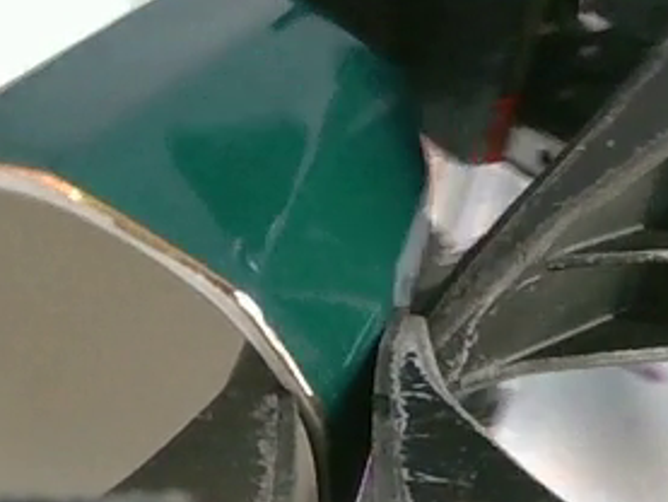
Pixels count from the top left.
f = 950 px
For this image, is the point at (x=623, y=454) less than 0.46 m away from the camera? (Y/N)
N

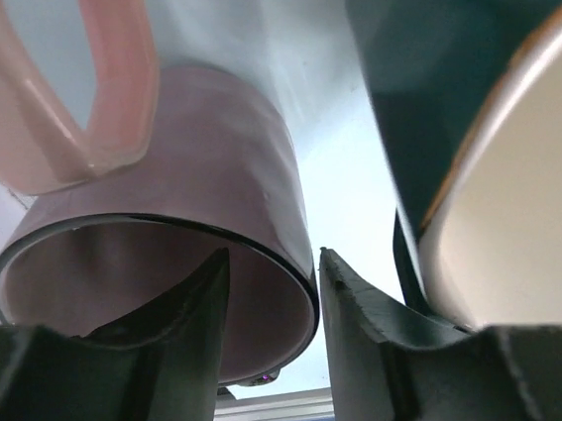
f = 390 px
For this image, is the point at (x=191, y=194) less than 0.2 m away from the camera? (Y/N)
Y

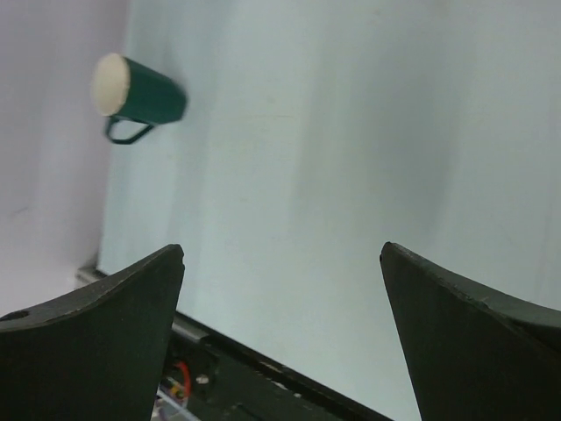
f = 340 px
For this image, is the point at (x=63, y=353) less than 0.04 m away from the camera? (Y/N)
N

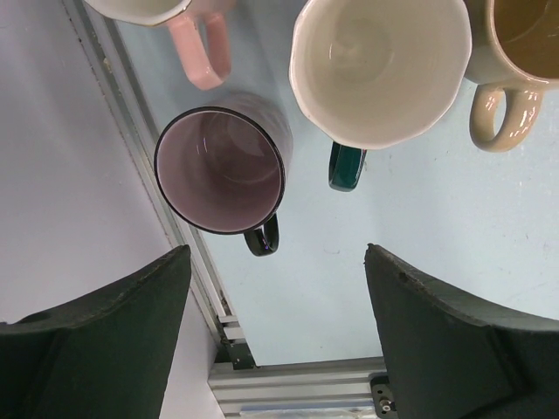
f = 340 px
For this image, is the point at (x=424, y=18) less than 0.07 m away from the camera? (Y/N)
N

